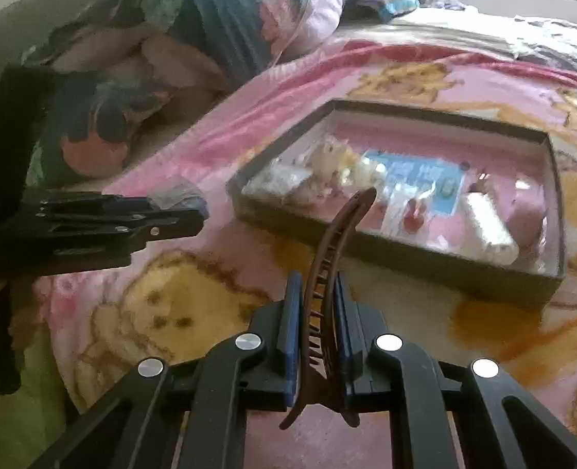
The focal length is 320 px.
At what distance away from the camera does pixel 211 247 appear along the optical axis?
0.30 meters

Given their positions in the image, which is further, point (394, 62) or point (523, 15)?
point (523, 15)

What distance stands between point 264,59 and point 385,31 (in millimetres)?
629

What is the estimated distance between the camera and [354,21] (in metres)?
1.08

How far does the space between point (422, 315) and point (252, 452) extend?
0.15 meters

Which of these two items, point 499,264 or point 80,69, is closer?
point 499,264

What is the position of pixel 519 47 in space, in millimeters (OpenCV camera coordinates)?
(653, -521, 603)

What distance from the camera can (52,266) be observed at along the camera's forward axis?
0.12m

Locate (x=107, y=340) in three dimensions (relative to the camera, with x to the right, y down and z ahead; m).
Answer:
(-0.168, 0.101, 0.248)

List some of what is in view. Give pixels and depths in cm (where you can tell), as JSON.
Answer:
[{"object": "brown curved hair clip", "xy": [334, 255]}, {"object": "tray", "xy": [553, 185], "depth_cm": 22.2}]

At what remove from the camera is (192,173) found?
424 mm

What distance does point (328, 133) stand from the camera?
0.42m

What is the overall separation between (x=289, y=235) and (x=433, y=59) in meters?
0.58

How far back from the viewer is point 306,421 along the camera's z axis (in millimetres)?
166

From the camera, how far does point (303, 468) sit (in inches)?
5.76

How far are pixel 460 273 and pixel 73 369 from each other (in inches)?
14.19

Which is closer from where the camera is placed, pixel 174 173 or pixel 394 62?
pixel 174 173

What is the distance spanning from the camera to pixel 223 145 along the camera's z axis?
47.0 cm
